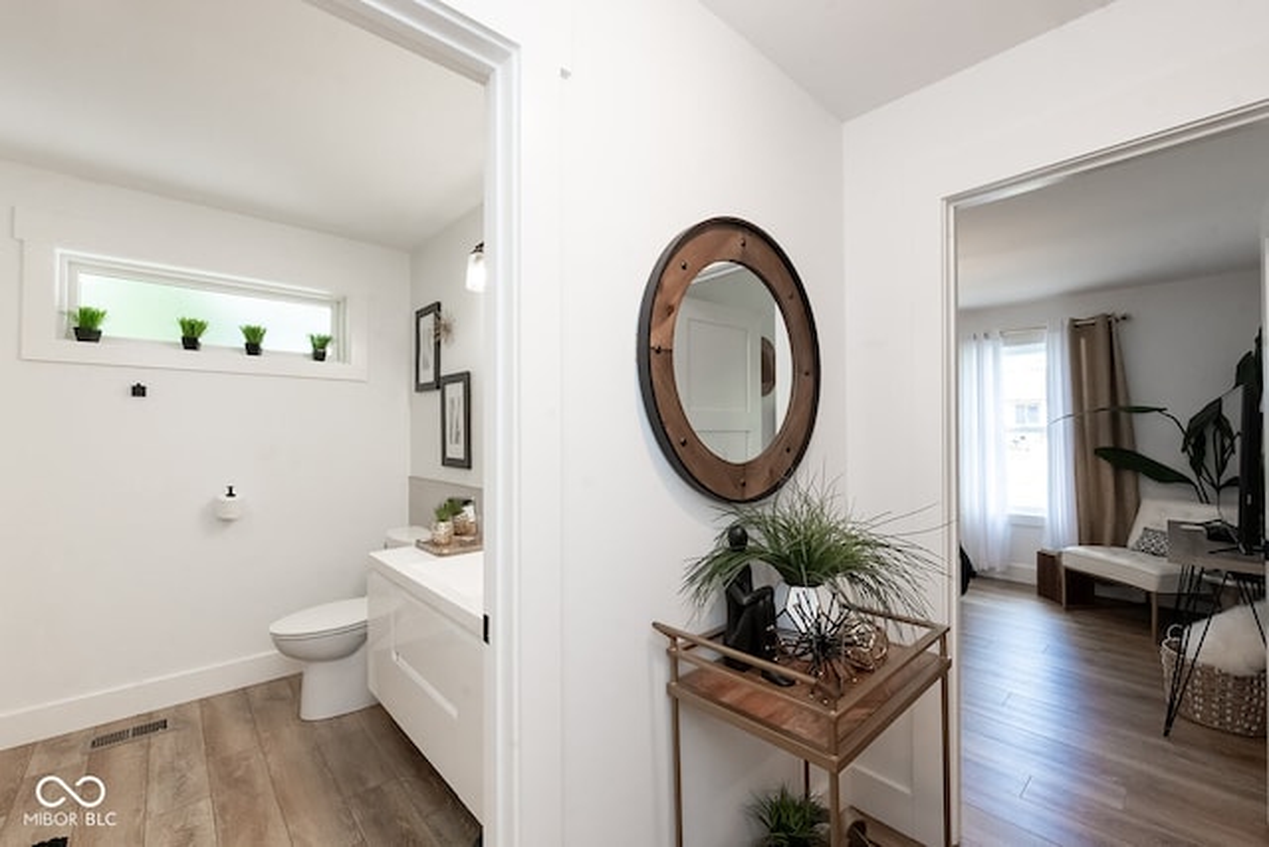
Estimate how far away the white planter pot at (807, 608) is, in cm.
119.2
